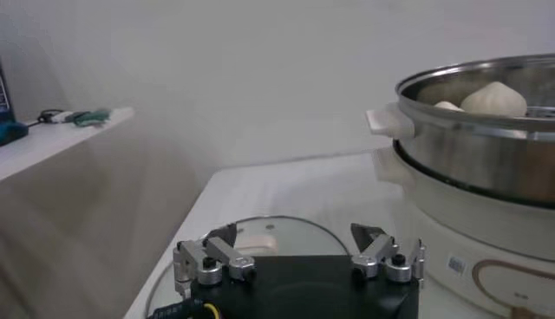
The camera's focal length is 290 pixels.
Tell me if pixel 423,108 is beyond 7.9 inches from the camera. Yes.
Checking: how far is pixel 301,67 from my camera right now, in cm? In camera coordinates, pixel 301,67 has a depth of 64.3 centimetres.
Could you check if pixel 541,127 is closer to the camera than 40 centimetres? Yes.
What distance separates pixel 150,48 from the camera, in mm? The range from the camera to pixel 150,48 is 646 millimetres.
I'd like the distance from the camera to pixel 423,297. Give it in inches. From where the picture was taken, pixel 423,297 is about 13.0 inches away.
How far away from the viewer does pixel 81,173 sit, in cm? Pixel 81,173 is at a depth of 79.8 centimetres.
